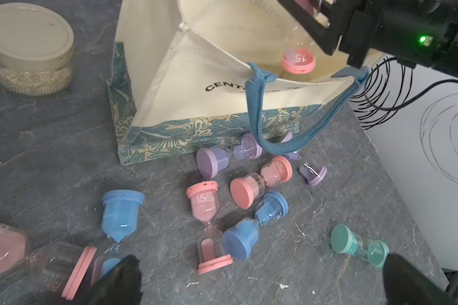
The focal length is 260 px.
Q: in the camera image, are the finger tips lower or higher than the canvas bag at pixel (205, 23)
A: lower
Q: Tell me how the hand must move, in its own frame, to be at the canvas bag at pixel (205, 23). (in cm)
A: left by 7.6 cm / up by 3.1 cm / forward by 30.7 cm
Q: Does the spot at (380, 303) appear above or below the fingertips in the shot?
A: below
